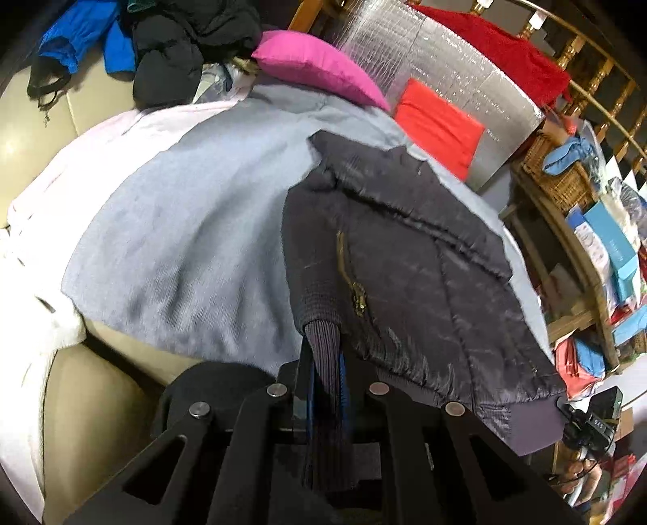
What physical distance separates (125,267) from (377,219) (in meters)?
0.335

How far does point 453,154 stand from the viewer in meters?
0.819

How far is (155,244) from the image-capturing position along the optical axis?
21.9 centimetres

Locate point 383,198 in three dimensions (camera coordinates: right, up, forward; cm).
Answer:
(9.5, 12.0, 36.3)

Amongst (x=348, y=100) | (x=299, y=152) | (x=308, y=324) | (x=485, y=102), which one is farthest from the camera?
(x=485, y=102)

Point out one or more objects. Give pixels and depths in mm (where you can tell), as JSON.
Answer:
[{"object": "red cushion", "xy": [441, 121], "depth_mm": 792}, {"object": "pink cushion", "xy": [316, 65], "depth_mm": 421}, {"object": "grey cloth", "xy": [194, 226], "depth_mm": 245}, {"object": "wicker basket", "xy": [562, 178]}, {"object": "silver foil panel", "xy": [445, 69]}, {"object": "dark quilted jacket", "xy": [413, 259], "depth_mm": 334}]

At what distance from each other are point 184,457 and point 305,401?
0.043 meters

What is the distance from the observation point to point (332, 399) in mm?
91

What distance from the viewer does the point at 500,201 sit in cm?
108.0

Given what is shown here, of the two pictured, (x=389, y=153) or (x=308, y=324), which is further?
(x=389, y=153)

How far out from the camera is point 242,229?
26.6 cm

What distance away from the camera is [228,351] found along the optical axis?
201mm

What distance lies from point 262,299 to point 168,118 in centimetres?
43.9

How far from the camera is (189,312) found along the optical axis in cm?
20.2

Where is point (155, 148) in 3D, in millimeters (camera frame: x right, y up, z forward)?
(-273, 207, 295)

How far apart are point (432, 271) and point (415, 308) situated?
0.087 meters

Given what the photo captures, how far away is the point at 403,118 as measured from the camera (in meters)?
0.787

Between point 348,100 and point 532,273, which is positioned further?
point 532,273
